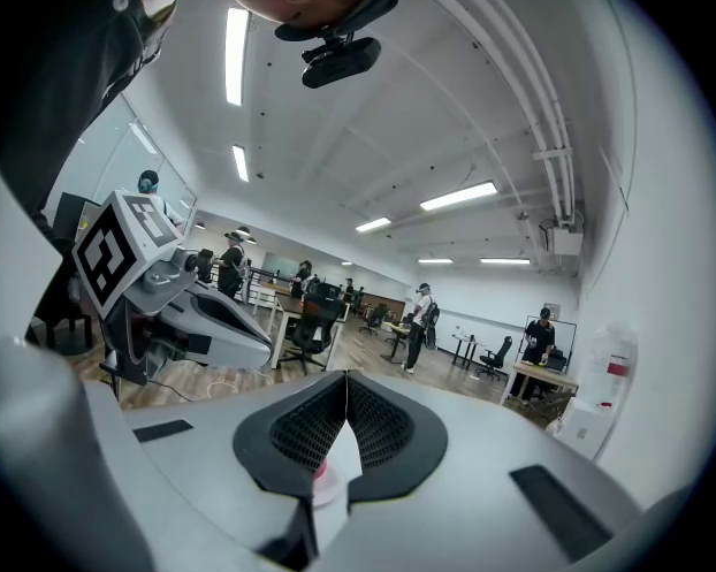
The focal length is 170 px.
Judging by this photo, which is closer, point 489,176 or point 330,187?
point 489,176

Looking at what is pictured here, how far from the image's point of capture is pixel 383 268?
5.959 m

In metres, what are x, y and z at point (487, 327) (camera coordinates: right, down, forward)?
(4.066, 1.315, 4.676)

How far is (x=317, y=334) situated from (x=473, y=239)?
190.72 inches

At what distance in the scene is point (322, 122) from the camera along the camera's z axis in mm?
2326

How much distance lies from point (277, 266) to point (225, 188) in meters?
3.492

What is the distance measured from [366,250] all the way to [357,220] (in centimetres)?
103.2

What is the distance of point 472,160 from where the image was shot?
2187 mm

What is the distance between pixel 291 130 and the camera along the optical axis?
100.63 inches

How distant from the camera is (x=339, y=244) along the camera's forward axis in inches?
207.59

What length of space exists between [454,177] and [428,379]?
3870 mm

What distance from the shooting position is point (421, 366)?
12.253 feet

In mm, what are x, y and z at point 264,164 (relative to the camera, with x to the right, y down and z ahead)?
(-2423, -3166, 3583)

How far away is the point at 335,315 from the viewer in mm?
2150

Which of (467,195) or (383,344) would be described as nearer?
(467,195)

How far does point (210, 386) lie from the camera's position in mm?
1170

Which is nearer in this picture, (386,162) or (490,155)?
(490,155)

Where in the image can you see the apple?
[322, 470]
